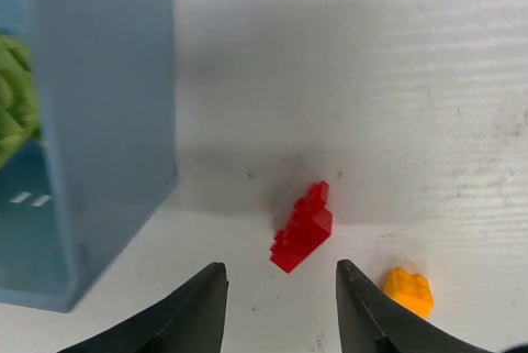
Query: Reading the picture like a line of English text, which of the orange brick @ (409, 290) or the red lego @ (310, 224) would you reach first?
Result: the red lego
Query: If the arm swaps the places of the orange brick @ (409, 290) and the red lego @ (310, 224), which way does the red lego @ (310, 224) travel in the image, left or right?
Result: right
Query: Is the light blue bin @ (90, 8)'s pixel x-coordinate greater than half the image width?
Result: no
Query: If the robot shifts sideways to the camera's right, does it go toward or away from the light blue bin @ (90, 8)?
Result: away from
